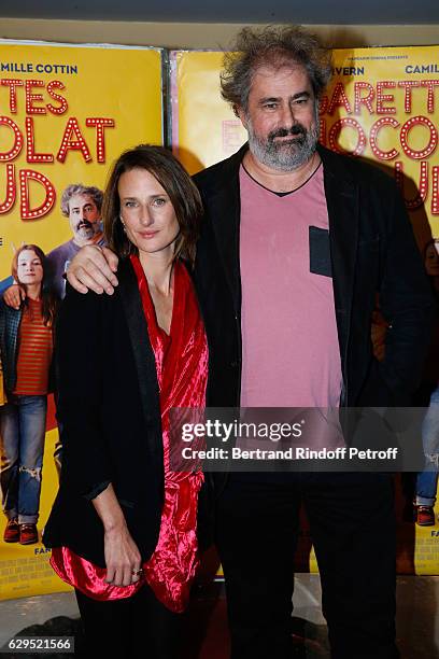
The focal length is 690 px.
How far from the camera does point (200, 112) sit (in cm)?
259

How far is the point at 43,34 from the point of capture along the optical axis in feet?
11.1

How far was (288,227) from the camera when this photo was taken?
174 centimetres

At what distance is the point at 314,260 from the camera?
68.0 inches

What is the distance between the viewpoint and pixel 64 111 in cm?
245

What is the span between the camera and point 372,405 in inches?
72.2

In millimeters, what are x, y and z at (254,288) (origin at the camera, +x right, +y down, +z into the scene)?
(87, -103, 1721)

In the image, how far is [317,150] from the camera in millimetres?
1842

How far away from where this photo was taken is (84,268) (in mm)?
1458

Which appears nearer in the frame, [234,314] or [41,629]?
[234,314]

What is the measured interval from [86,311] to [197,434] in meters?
0.38

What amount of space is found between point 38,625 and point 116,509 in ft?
4.01

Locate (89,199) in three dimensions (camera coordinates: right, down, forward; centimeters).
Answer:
(-47, -47, 252)

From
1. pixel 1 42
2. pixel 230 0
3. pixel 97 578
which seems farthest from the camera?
pixel 230 0

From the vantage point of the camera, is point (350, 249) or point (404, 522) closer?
point (350, 249)

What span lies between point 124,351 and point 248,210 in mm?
541

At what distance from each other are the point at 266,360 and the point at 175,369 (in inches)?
11.6

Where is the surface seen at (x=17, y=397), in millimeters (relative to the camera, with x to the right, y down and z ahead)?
(-738, 250, 2537)

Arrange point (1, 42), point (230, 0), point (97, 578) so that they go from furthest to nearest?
point (230, 0)
point (1, 42)
point (97, 578)

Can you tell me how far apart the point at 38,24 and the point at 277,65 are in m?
2.10

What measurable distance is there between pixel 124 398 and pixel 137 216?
40 cm

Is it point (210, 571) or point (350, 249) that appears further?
point (210, 571)

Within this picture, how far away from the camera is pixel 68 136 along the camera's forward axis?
2.46 m
